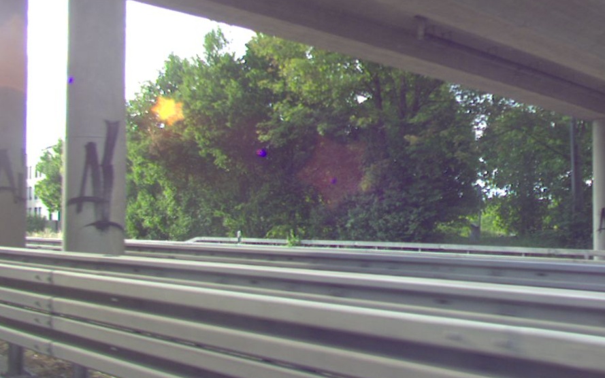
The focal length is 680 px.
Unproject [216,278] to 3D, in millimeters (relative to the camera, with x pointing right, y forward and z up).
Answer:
(-912, 7621, -950)

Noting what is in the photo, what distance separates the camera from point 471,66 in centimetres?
1451

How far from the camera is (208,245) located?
24.3ft

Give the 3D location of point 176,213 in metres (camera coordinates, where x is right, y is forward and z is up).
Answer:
(-6.66, 38.24, -1.29)

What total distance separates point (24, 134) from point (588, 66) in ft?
34.4

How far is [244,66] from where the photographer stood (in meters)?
29.8

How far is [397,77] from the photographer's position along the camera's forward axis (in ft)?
84.1

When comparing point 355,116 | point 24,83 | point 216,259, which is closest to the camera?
point 216,259

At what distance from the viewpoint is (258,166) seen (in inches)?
1222

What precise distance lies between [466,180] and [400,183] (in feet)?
43.0

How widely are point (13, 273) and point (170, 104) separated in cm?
2603

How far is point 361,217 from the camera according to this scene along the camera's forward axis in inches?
1012

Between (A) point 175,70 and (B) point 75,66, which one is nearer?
(B) point 75,66

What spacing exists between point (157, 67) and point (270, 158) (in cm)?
1053

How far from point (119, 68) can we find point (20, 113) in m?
2.85

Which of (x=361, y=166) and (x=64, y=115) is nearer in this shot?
(x=64, y=115)

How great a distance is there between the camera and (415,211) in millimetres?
24233

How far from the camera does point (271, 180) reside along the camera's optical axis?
100 ft

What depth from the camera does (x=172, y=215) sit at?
3835 cm

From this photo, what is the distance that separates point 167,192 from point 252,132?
37.0 feet

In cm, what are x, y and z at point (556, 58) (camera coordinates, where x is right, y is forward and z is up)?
(506, 1304, 255)

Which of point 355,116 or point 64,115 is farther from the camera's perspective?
point 355,116

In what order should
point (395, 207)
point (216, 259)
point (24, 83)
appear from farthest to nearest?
point (395, 207) → point (24, 83) → point (216, 259)
